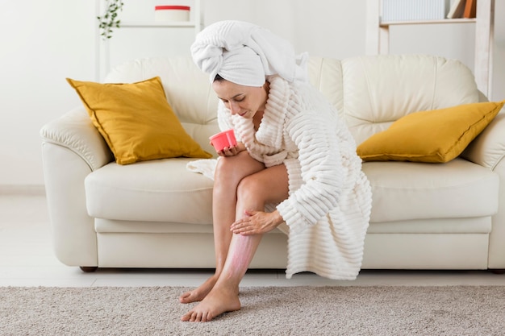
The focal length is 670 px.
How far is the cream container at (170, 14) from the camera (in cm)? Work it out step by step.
Edge pixels: (154, 13), (190, 13)
Real size ≈ 19.8 cm
Apparent size = 190 - 154 = 36 px
Distance = focal length · real size / apparent size = 670 · 19.8 / 36 = 368.5 cm
